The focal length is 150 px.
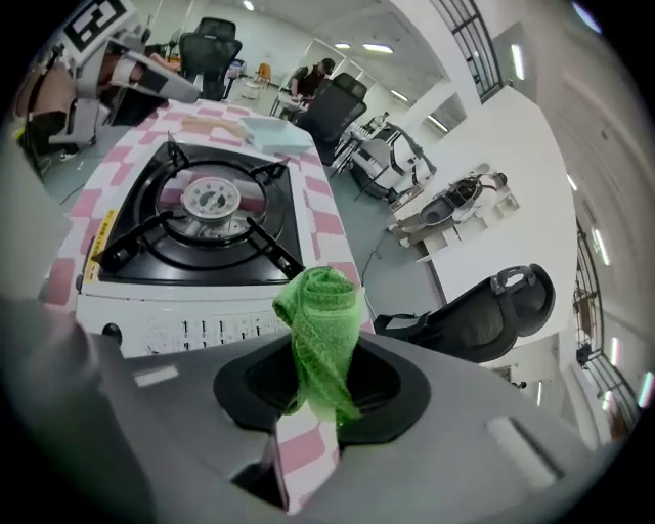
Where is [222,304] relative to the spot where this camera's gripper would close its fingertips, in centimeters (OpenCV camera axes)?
(-8.3, -1.0, 0.9)

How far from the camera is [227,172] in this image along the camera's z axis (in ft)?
0.575

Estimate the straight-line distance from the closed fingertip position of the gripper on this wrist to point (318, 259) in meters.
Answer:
0.209

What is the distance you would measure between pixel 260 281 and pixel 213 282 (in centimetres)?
4.4

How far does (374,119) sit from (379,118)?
20.4 cm

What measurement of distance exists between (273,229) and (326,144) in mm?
1687

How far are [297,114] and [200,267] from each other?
1685 mm

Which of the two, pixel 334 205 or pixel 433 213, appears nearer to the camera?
pixel 334 205

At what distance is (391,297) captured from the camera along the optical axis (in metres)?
1.649

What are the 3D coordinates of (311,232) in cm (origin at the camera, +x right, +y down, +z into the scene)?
(-3.3, -5.0, 33.1)

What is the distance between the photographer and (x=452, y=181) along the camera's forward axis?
2055 mm

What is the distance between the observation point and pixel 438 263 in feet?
7.937

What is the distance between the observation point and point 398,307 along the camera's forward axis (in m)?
1.643

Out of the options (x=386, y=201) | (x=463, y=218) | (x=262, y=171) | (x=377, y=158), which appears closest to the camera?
(x=262, y=171)

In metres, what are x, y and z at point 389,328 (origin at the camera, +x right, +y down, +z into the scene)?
(0.297, 0.343, 0.660)

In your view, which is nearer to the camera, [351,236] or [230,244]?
[230,244]

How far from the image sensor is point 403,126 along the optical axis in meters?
1.949

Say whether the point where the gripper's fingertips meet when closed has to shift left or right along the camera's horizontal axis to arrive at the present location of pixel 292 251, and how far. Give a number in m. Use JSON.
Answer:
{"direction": "left", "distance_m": 0.034}

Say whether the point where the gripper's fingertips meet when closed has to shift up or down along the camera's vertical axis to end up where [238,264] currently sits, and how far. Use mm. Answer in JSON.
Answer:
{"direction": "up", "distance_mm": 44}

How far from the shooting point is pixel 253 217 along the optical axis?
170 millimetres

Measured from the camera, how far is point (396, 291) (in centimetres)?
174.2

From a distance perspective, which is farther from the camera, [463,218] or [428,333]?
[463,218]

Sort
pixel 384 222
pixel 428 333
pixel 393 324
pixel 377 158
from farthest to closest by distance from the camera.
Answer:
pixel 384 222 > pixel 377 158 > pixel 393 324 > pixel 428 333

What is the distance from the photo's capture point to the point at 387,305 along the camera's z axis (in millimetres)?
1561

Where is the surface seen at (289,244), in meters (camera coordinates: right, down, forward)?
(-0.045, -0.014, 0.182)

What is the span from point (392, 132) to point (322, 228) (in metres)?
2.374

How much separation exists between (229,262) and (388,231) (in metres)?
2.342
